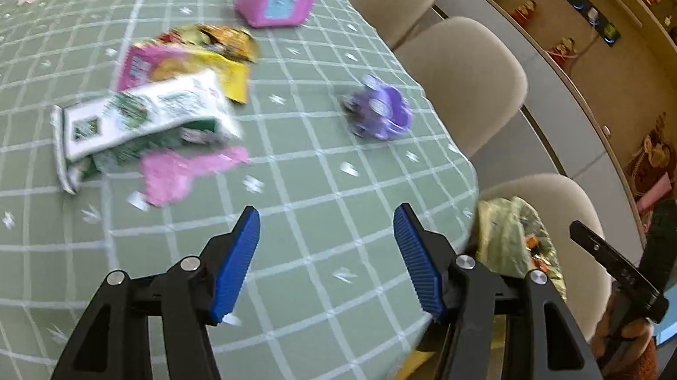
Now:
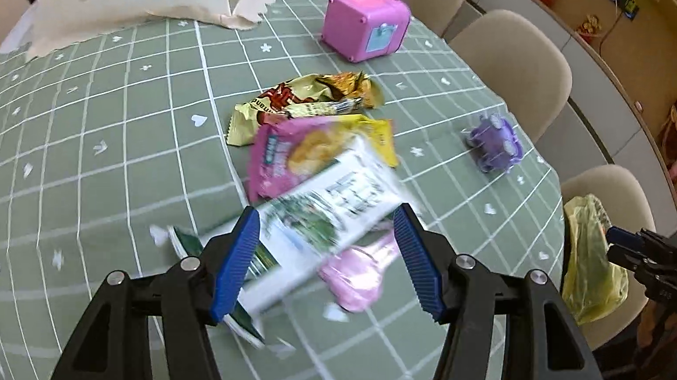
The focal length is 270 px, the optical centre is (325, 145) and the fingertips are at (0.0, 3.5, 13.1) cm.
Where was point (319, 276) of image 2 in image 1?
[138, 167]
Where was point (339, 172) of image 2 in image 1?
[174, 87]
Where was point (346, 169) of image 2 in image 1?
[181, 86]
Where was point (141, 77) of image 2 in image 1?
[89, 22]
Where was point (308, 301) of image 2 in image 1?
[121, 184]
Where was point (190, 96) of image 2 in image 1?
[113, 37]
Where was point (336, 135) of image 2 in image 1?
[192, 66]
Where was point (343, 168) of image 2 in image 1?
[178, 85]
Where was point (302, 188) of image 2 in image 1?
[140, 91]
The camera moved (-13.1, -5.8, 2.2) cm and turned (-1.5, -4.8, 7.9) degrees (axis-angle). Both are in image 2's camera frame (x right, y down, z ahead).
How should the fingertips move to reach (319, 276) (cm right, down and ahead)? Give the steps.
In image 1: (138, 167)
Lens distortion: too large to triangulate
Depth: about 17.3 cm
Right of the camera: about -0.4 cm
Down from the camera: about 9.2 cm
Offset = (right, down, depth) - fingertips = (-0.4, 9.2, 17.3) - (0.0, 3.5, 13.1) = (-0.4, 5.7, 4.2) cm
Between the fingers? no
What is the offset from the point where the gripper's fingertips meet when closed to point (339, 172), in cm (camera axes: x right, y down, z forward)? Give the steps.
In image 1: (174, 87)
Lens distortion: too large to triangulate
Depth: about 19.1 cm
Right of the camera = (x - centre x) * depth / focal length = (339 - 325) * 19.1 / 270 = 1.0 cm
Down from the camera = (y - centre y) * depth / focal length = (172 - 145) * 19.1 / 270 = 1.9 cm
Offset = (right, down, depth) - fingertips = (1.0, 1.9, 19.1) - (0.0, 3.5, 13.1) = (1.0, -1.6, 6.0) cm
Between the fingers? no
